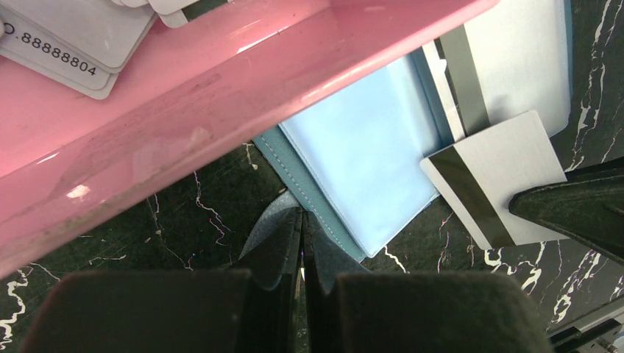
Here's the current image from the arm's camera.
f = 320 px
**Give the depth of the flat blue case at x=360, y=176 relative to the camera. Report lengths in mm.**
145

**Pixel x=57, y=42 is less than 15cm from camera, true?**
yes

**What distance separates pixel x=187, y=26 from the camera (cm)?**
10.4

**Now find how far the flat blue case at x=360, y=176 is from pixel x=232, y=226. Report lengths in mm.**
62

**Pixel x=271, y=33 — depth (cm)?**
11.2

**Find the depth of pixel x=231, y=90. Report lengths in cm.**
7.4

